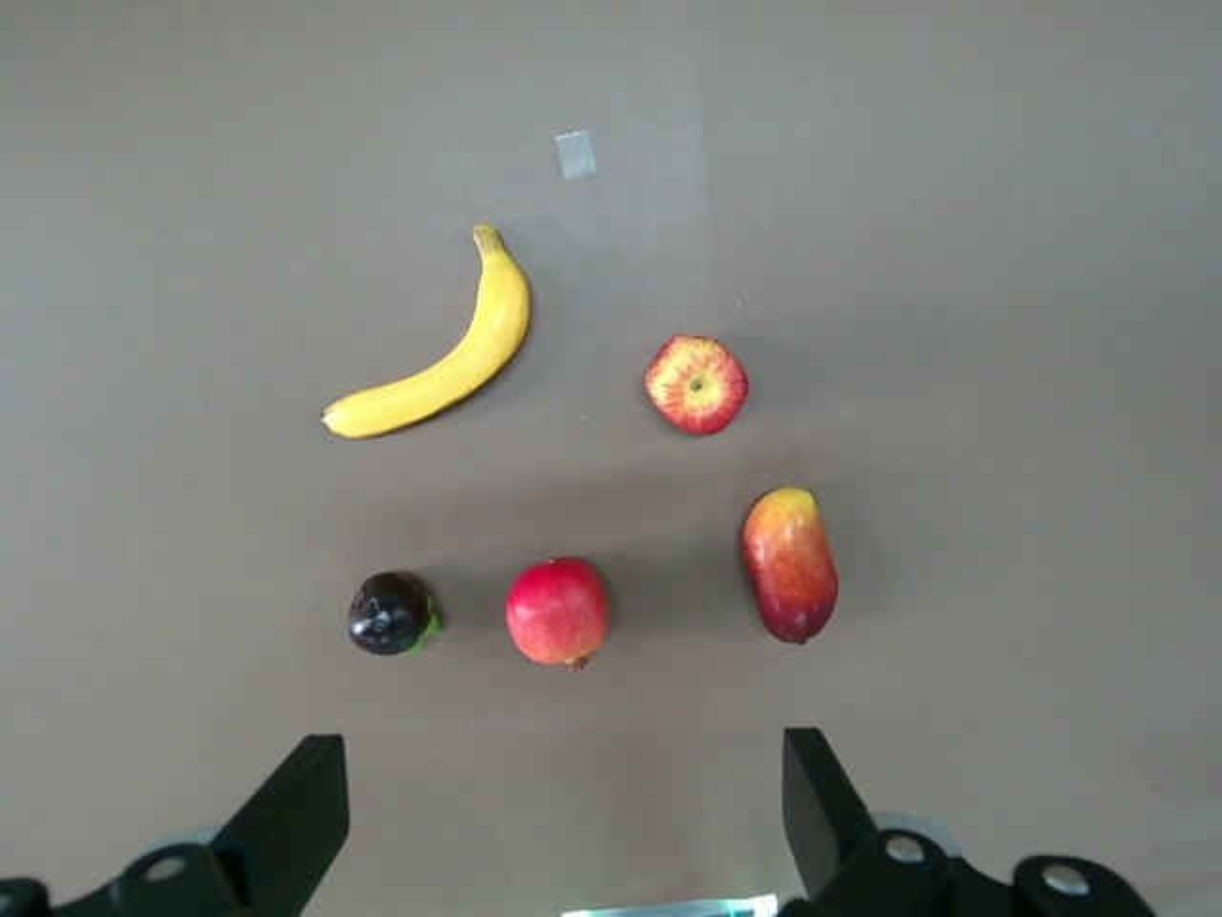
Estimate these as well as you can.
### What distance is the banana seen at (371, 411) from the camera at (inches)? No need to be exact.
21 in

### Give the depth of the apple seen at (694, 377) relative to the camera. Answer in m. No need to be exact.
0.50 m

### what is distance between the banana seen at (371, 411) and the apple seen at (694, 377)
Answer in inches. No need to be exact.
9 in

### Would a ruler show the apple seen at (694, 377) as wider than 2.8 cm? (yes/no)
yes

